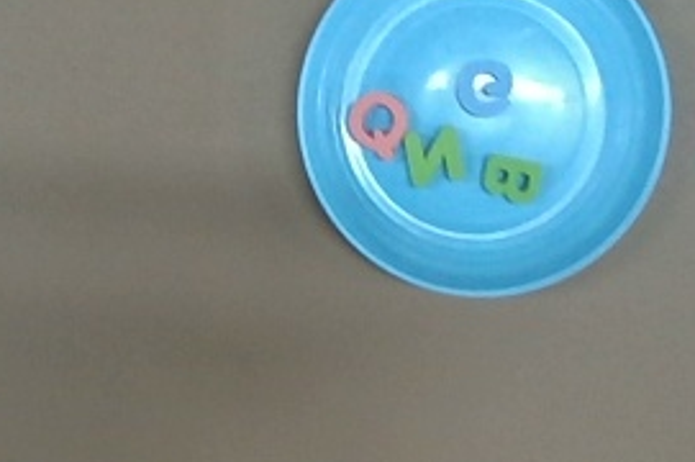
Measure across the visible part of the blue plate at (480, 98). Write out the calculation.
True size ≈ 19.7 cm
Edges: (298, 111), (670, 111)
Size in pixels = 670 − 298 = 372 px
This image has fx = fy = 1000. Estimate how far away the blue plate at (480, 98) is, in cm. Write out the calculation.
Depth = focal length × true size ÷ size in pixels = 1000 × 19.7 ÷ 372 = 53.0 cm
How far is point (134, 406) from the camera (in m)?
0.585
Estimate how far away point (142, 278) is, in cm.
57.7
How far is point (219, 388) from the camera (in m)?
0.580
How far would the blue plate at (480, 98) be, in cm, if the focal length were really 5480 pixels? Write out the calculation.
Depth = focal length × true size ÷ size in pixels = 5480 × 19.7 ÷ 372 = 290.2 cm
